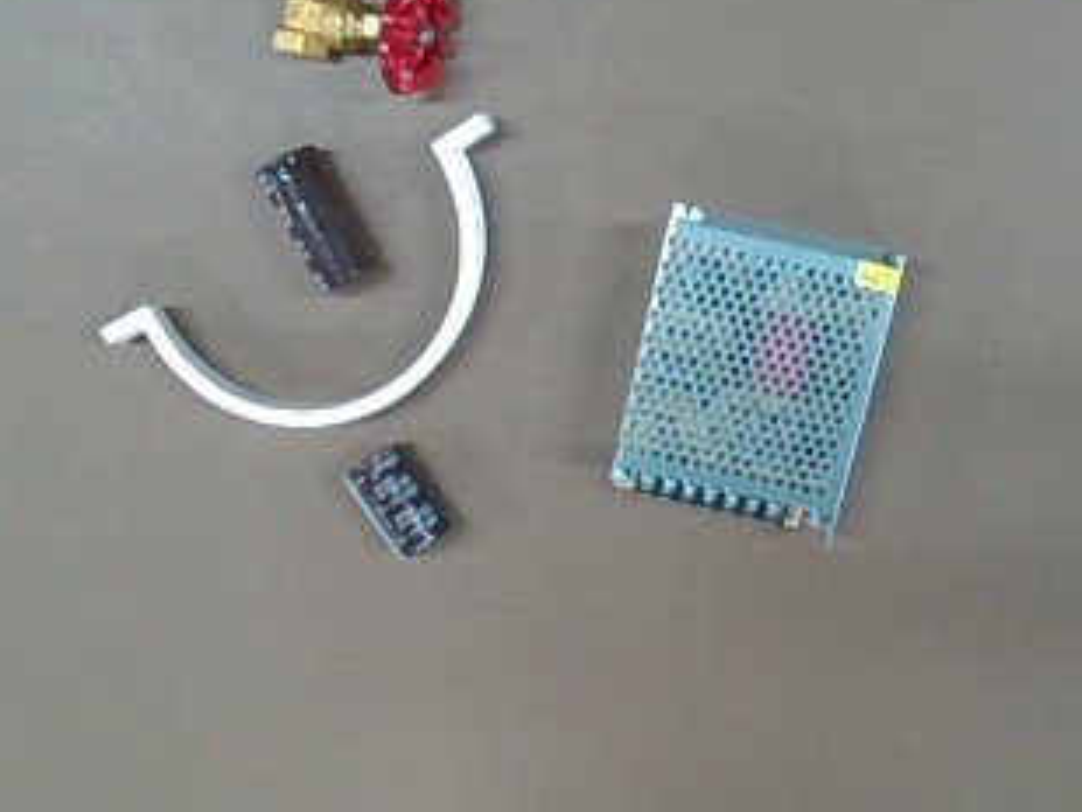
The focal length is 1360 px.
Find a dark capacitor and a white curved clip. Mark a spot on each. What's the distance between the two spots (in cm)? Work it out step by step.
Dark capacitor: at (327, 229), depth ≈ 59.1 cm
White curved clip: at (148, 323), depth ≈ 60.4 cm
Gap across the image ≈ 9.1 cm
Depth gap = 60.4 - 59.1 = 1.3 cm
Distance = √(gap across the image² + depth gap²) = √(9.1² + 1.3²) = 9.2 cm
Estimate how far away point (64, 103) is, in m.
0.612
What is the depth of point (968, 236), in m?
0.598
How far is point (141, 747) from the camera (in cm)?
66.4
